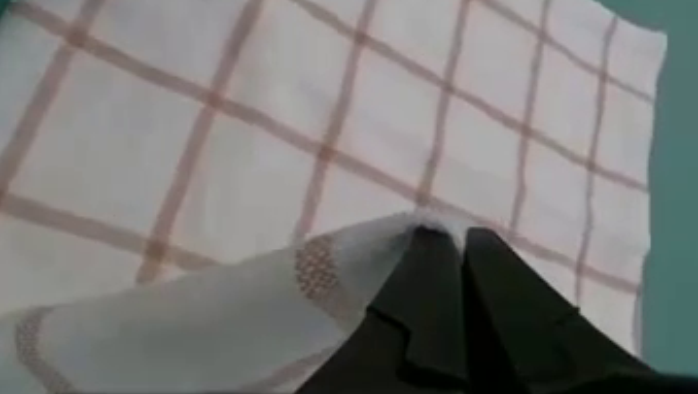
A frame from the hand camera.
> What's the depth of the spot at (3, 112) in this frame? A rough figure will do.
It's roughly 9 inches from the lens.
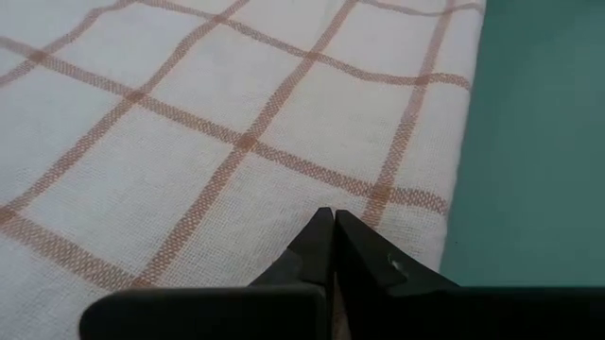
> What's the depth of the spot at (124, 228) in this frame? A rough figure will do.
It's roughly 5 inches from the lens.
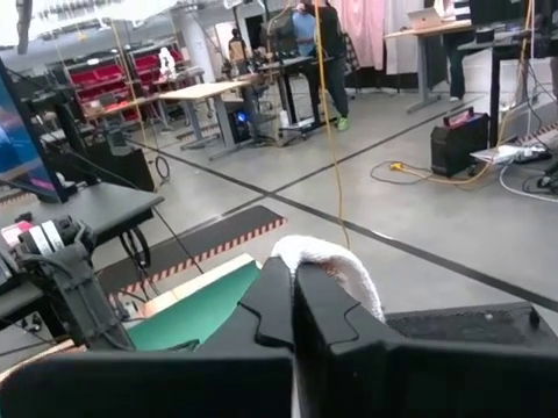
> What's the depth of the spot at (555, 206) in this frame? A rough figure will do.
It's roughly 102 inches from the lens.
